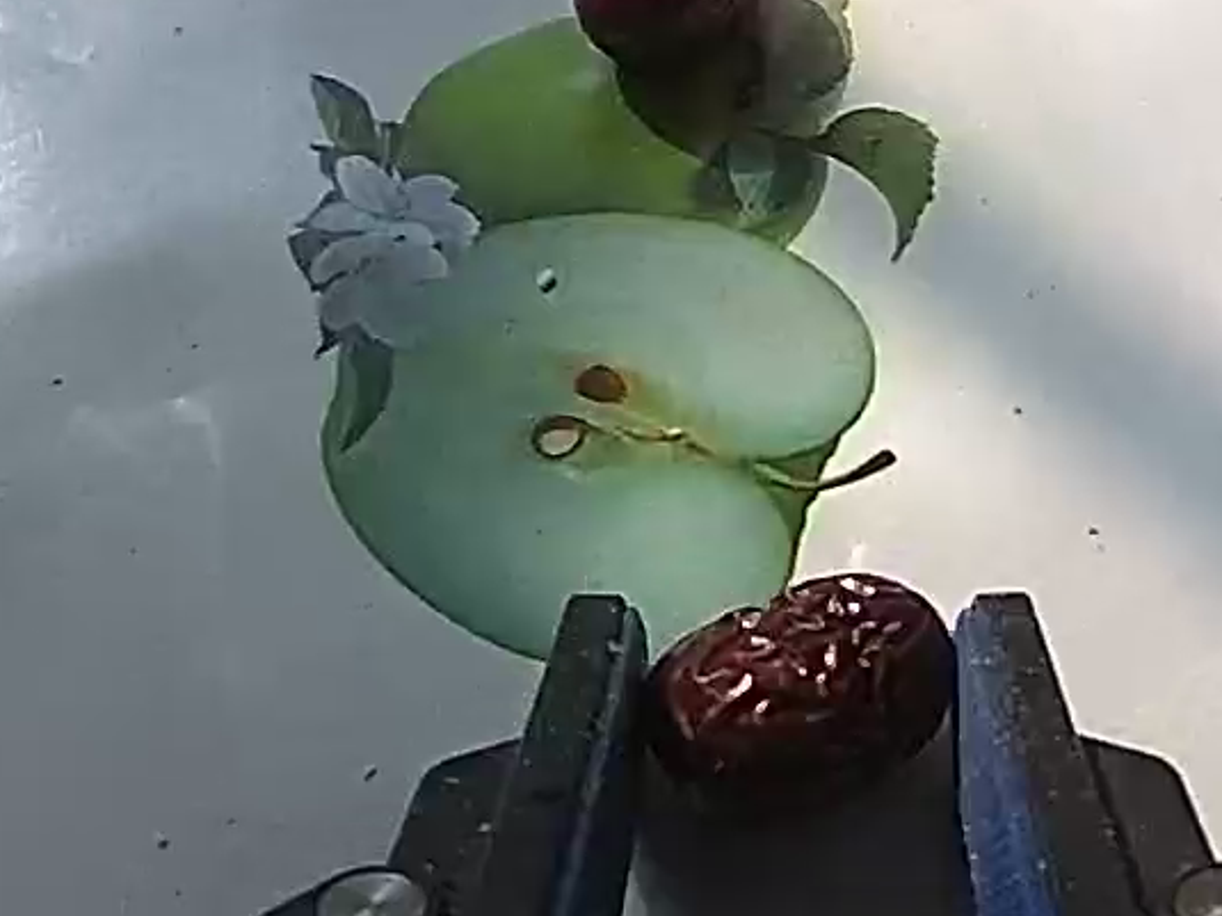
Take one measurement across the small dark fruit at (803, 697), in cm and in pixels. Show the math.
Physical size ~ 1.8 cm
Endpoints: (763, 603), (845, 794)
Size in the image = sqrt((845 - 763)**2 + (794 - 603)**2) = 208 px
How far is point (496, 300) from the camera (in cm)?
15.6
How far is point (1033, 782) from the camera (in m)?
0.091
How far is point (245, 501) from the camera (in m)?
0.139
